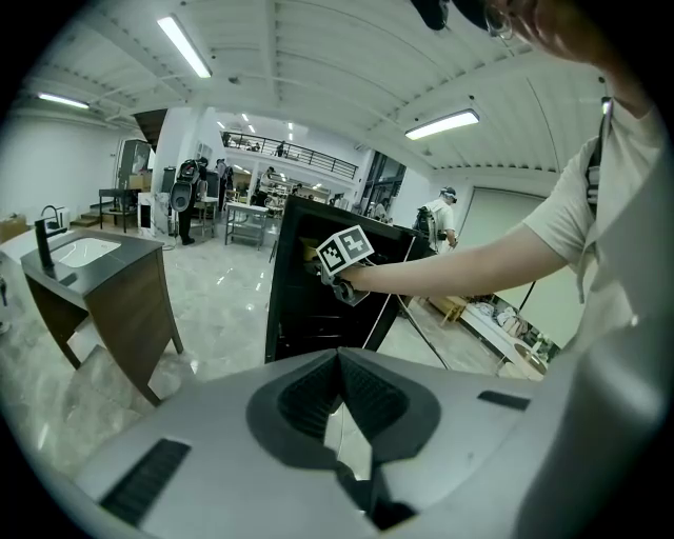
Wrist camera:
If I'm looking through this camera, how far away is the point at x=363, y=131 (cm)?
266.5 centimeters.
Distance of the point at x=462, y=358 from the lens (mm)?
1567 millimeters.
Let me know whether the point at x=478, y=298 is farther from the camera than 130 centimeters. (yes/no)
Yes.
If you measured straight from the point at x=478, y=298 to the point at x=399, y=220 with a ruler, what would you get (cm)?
294.0 centimeters.
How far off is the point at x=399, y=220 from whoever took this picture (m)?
4.374 meters.
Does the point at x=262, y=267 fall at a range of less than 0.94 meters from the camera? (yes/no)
No.
